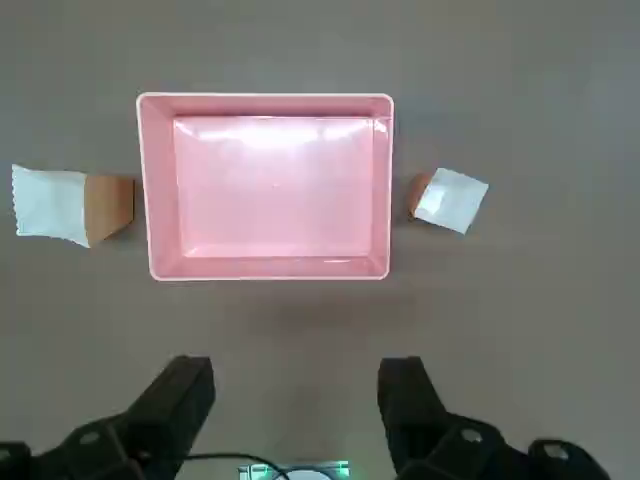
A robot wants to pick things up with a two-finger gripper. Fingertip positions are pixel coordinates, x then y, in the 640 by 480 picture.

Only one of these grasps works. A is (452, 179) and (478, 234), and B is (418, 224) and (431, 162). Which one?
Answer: B

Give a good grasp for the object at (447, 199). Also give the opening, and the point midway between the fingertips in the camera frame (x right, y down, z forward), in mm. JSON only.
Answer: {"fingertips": [[433, 227], [463, 172]], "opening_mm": 84, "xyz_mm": [170, -59, 525]}

